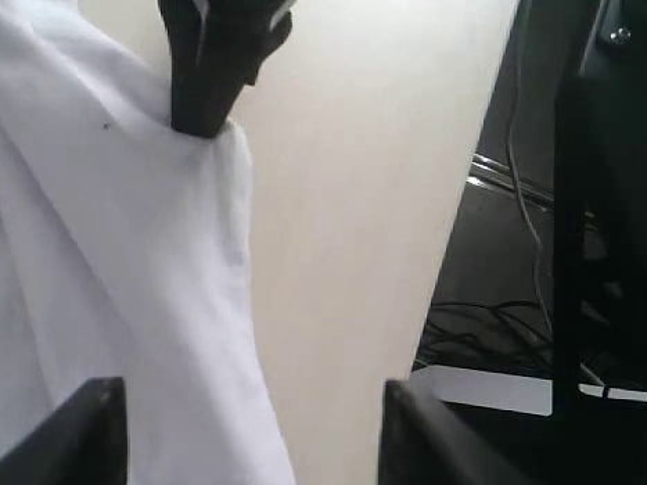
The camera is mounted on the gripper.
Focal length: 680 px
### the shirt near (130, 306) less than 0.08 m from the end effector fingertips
Nope

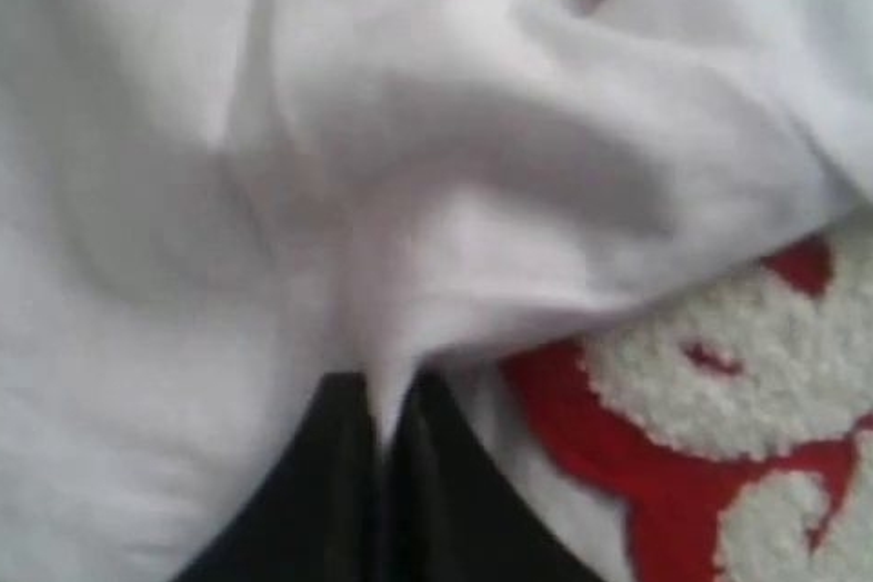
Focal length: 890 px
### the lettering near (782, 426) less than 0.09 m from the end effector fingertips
Yep

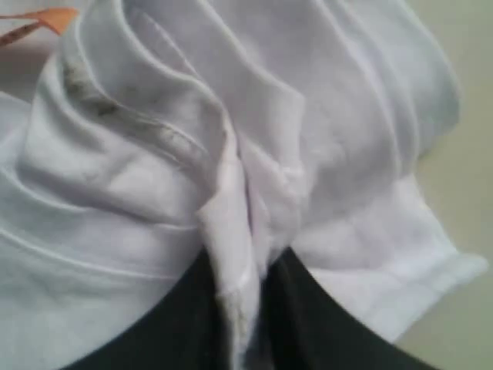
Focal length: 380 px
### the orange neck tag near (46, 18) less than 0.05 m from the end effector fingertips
Nope

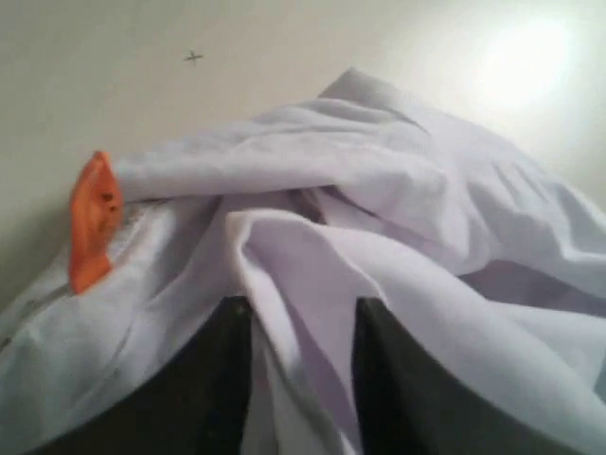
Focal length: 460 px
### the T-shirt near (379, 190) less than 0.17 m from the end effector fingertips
Yep

